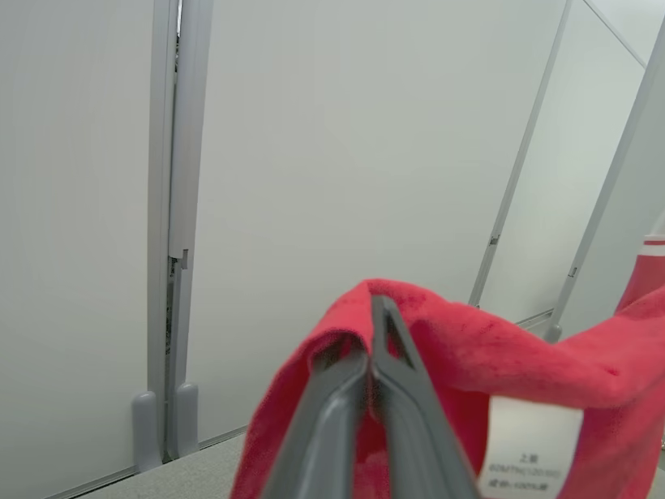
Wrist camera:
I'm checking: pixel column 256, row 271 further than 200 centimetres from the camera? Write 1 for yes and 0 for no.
0
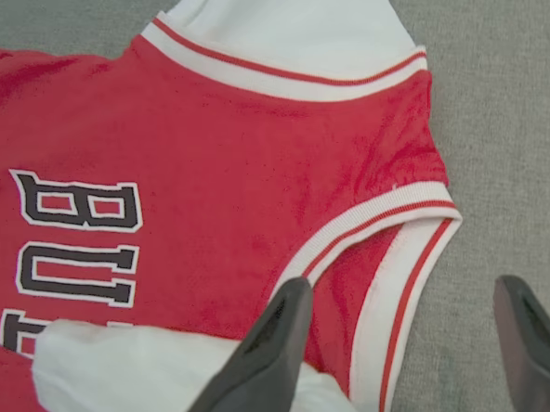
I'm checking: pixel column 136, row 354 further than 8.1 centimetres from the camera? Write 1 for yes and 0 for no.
1
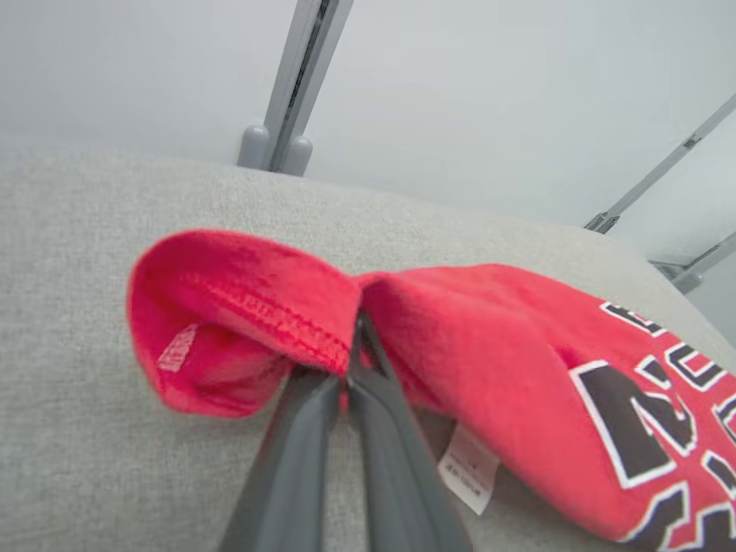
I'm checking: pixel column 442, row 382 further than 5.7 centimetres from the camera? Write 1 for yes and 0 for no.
1
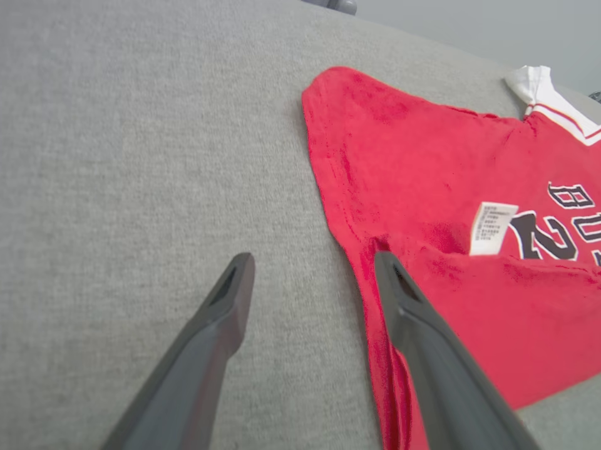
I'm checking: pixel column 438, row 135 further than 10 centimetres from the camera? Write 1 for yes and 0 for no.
1
